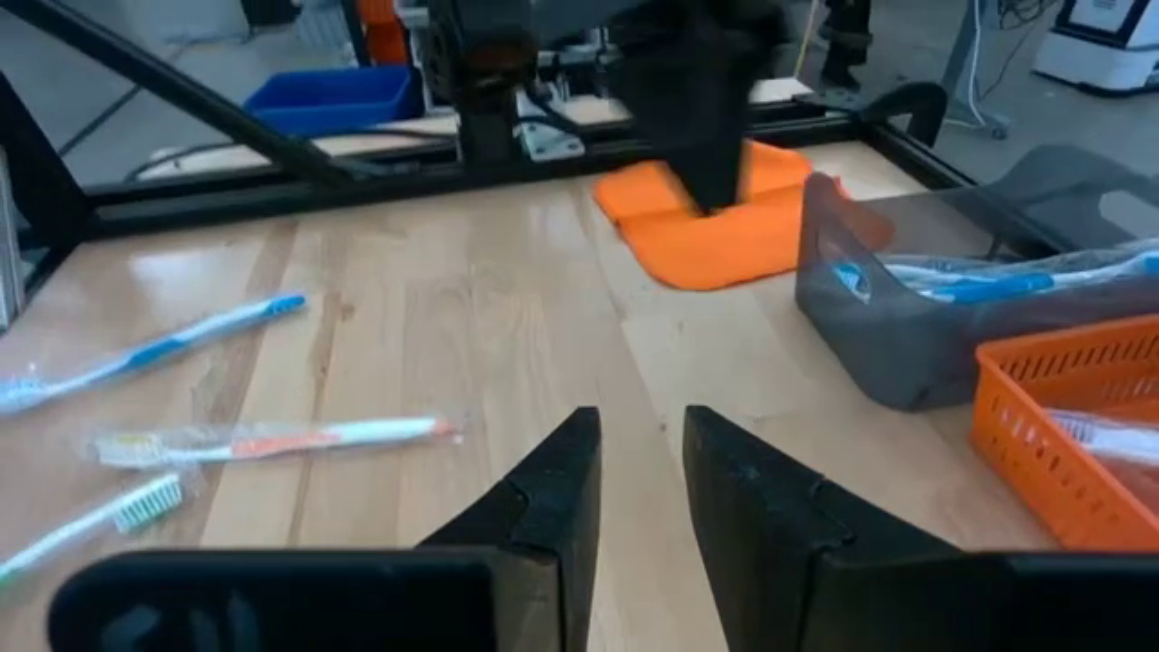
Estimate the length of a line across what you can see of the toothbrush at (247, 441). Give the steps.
Actual span ≈ 18.8 cm
Edges: (97, 453), (449, 425)
Span in the image = √((449 − 97)² + (453 − 425)²) = 353 px
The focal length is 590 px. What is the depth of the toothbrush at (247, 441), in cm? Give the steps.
Distance from the camera = focal length × actual span ÷ span in the image = 590 × 18.8 ÷ 353 = 31.4 cm
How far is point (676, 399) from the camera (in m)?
0.334
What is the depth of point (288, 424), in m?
0.331
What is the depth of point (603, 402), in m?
0.334
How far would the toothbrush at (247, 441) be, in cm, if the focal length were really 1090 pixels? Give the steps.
Distance from the camera = focal length × actual span ÷ span in the image = 1090 × 18.8 ÷ 353 = 58.1 cm
